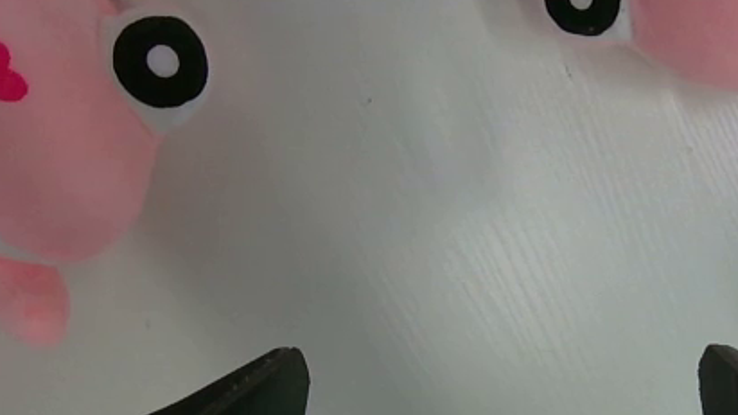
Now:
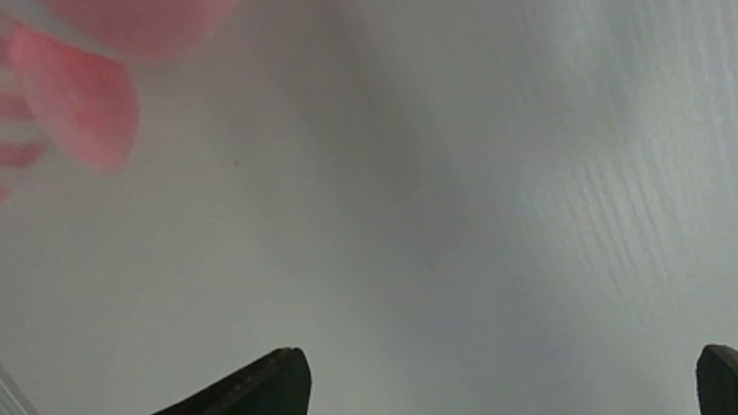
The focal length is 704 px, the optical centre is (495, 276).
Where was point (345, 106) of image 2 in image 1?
[231, 269]
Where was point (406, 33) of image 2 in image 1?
[271, 208]
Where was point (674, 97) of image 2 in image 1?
[480, 225]
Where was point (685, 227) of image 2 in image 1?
[510, 318]
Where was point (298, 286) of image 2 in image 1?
out of view
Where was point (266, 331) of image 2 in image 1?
out of view
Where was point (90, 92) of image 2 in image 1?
[32, 290]
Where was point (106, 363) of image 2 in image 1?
out of view
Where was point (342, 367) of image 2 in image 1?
out of view
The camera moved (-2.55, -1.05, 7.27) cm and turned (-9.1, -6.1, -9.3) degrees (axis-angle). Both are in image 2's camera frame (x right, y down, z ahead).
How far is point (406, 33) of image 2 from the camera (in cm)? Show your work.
Same point in image 1: (271, 208)
Lens distortion: small
Corrected for the turn = (271, 208) rotated by (9.1, 6.1, 9.3) degrees = (368, 66)
Disparity in x = 368 - 406 = -38 px
Pixels from centre = 368 - 495 = -127 px
Depth = (focal length * move right - pixels from centre * move ahead) / disparity = (704 * (-2.55) - (-127) * 7.27) / (-38) = (-1795.2 - (-923.29)) / (-38) = -871.91 / (-38) = 22.9 cm
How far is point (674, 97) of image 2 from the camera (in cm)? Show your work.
Same point in image 1: (480, 225)
Lens distortion: small
Corrected for the turn = (480, 225) rotated by (9.1, 6.1, 9.3) degrees = (573, 115)
Disparity in x = 573 - 674 = -101 px
Pixels from centre = 573 - 495 = 78 px
Depth = (focal length * move right - pixels from centre * move ahead) / disparity = (704 * (-2.55) - 78 * 7.27) / (-101) = (-1795.2 - 567.06) / (-101) = -2362.26 / (-101) = 23.4 cm
